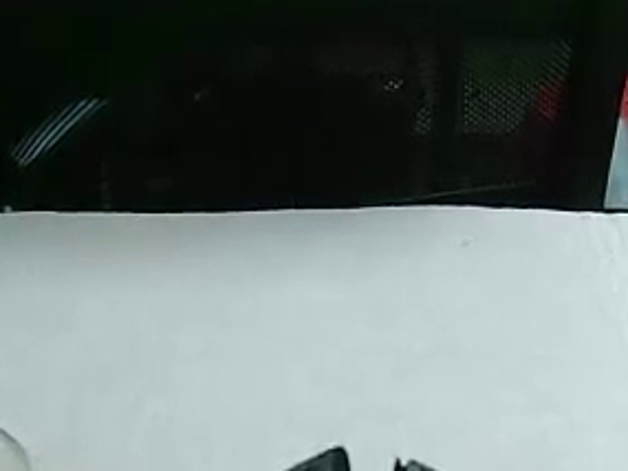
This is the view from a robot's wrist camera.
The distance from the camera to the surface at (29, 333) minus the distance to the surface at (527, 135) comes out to -22.9 centimetres.
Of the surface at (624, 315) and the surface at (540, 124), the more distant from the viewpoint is the surface at (540, 124).
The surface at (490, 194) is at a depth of 67.9 centimetres.
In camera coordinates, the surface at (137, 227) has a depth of 48.8 centimetres.
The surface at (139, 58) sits 63.0 centimetres from the camera.
